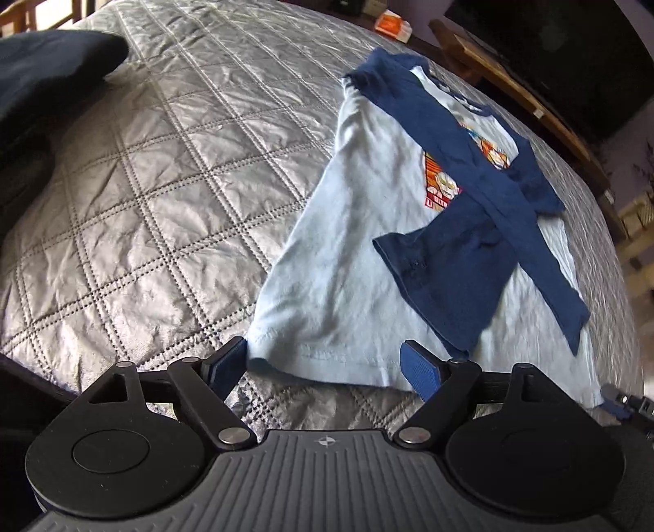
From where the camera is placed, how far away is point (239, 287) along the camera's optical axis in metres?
0.172

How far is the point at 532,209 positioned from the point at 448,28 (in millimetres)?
1062

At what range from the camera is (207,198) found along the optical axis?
189 millimetres

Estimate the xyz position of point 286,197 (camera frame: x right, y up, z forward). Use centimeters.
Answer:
(-2.8, 5.6, 21.2)

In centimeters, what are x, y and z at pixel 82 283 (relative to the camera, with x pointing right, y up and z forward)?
(-14.2, -0.4, 13.7)

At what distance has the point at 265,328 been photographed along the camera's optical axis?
157 mm

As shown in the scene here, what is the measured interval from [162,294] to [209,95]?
0.633 feet

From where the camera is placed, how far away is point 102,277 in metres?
0.144

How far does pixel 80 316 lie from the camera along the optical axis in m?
0.130

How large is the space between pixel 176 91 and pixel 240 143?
0.099 m

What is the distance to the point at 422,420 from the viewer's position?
0.066 metres

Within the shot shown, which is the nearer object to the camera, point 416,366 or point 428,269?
point 416,366

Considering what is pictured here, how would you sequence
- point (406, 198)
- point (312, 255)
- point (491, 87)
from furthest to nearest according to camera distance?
1. point (491, 87)
2. point (406, 198)
3. point (312, 255)

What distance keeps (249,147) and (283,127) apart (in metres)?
0.042

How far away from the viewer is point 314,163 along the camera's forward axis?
23.4 centimetres

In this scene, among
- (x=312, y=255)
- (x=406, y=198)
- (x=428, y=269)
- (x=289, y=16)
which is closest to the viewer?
(x=312, y=255)

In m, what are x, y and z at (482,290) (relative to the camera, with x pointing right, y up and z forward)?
(0.132, -0.012, 0.235)

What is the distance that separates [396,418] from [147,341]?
0.501 feet

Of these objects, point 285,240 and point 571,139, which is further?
point 571,139

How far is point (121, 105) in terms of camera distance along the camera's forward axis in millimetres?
195

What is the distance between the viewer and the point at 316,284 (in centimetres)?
18.6

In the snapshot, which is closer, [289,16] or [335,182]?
[335,182]

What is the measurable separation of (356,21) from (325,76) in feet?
2.918
